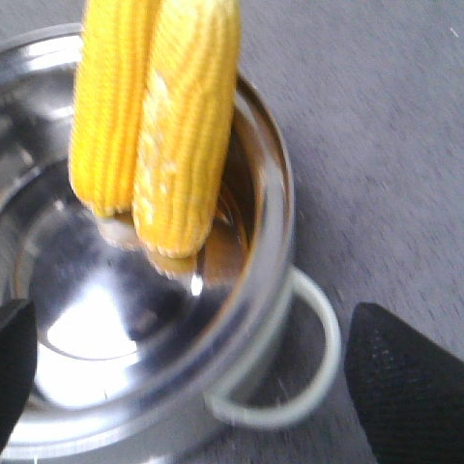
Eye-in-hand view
sideways offset the corn at x=110, y=84 vs gripper

45 mm left

How far ahead along the tool axis is the corn at x=110, y=84 from the TCP?

169 mm

